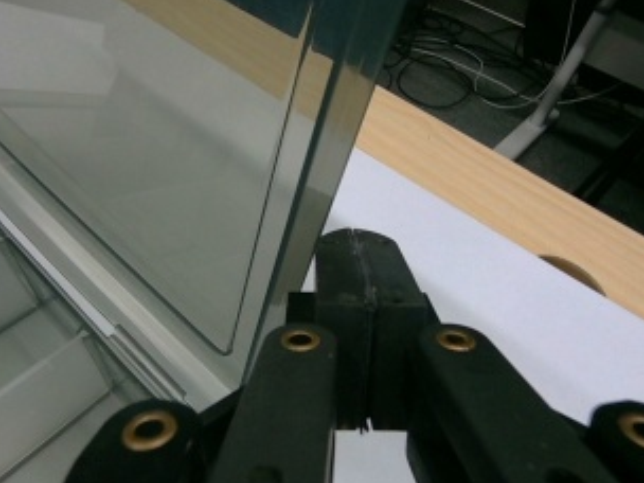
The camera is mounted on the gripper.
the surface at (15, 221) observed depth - 15.4 cm
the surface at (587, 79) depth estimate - 143.2 cm
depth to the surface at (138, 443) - 5.4 cm
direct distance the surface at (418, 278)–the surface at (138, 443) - 17.5 cm
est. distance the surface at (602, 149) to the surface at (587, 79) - 22.8 cm
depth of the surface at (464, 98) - 156.0 cm
